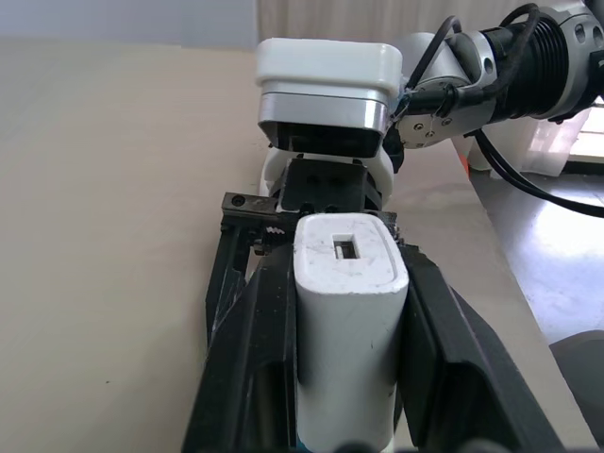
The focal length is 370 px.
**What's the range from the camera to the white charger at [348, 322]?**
6.9 centimeters.

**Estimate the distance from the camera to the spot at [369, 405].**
7.6 centimeters.

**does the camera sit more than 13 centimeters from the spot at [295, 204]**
Yes.

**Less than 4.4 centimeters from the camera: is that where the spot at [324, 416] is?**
No.

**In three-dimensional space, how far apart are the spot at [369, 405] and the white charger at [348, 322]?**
2.1 centimeters.

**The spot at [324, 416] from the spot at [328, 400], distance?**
0.5 centimeters.

